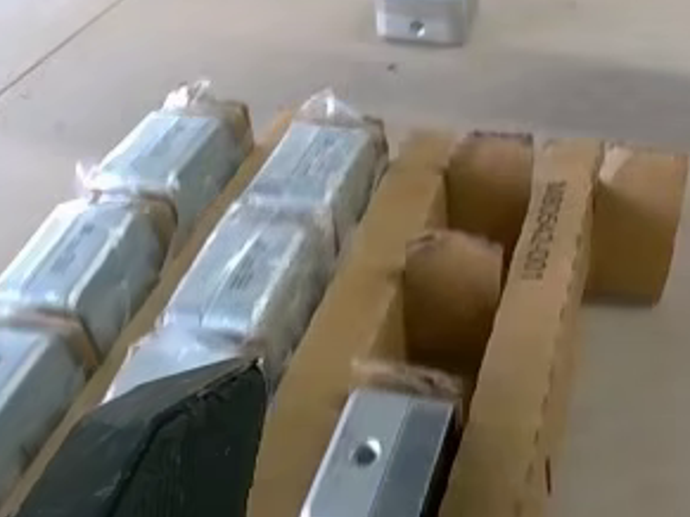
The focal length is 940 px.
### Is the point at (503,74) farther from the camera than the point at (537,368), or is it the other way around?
the point at (503,74)

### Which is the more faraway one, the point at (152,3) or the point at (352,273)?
the point at (152,3)

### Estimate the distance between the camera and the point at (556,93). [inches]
14.3 in

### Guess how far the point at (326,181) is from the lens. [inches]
9.9 in

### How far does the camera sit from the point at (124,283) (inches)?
9.5 in

